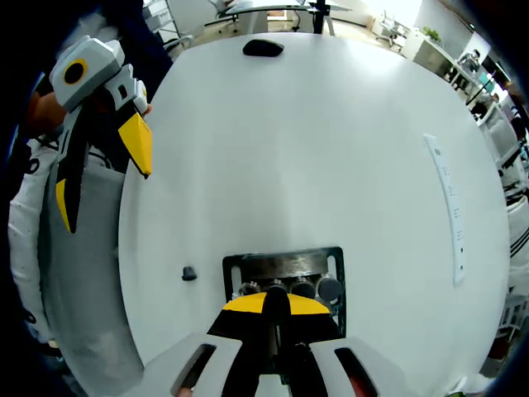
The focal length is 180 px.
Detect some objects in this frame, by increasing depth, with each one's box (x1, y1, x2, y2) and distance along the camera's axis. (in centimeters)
- metal cylinder: [316, 275, 344, 302]; 12.4 cm
- metal cylinder: [290, 277, 316, 299]; 12.6 cm
- metal cylinder: [239, 281, 260, 296]; 14.1 cm
- small black cap: [182, 266, 198, 281]; 18.0 cm

